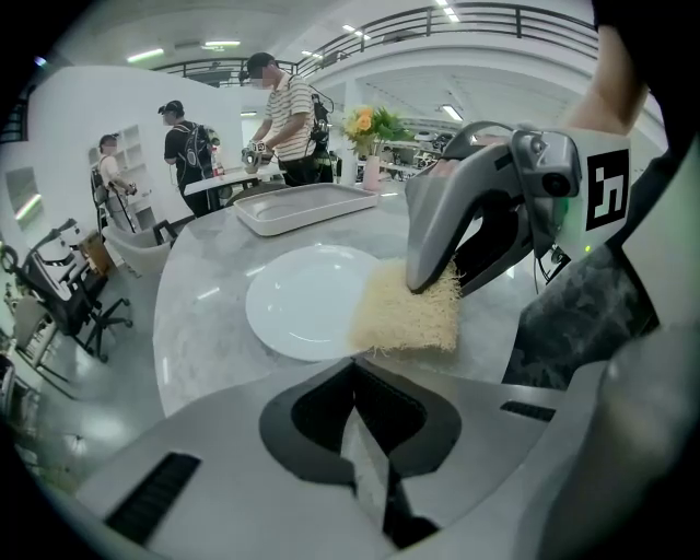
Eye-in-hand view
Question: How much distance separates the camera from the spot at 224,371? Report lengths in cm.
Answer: 9.8 cm.

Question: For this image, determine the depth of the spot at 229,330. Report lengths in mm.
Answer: 124 mm.

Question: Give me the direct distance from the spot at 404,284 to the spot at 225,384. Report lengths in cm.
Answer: 15.2 cm.

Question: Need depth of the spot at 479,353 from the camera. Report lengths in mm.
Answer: 122 mm.

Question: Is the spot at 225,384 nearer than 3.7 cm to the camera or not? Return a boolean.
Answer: False

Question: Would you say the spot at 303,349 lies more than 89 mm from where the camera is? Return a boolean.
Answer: True

